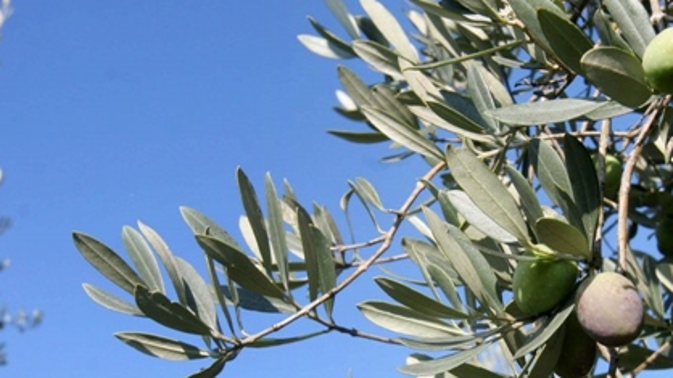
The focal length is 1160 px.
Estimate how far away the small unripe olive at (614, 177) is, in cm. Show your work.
Edges: (614, 155), (611, 200)
Physical span ≈ 2.1 cm
Span in the image = √((614 - 611)² + (200 - 155)²) = 45 px
Depth = focal length · physical span / span in the image = 1160 · 2.1 / 45 = 54.1 cm
